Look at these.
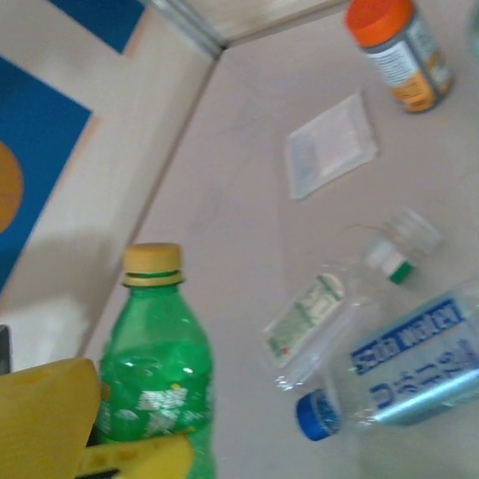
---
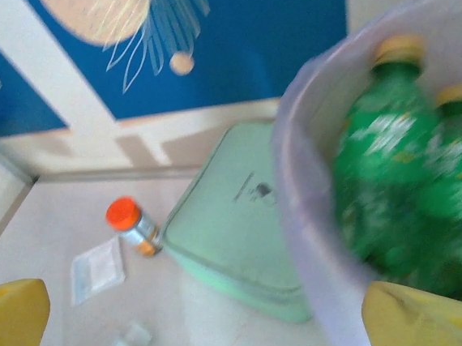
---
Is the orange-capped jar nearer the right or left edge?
left

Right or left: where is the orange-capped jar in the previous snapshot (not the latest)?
right

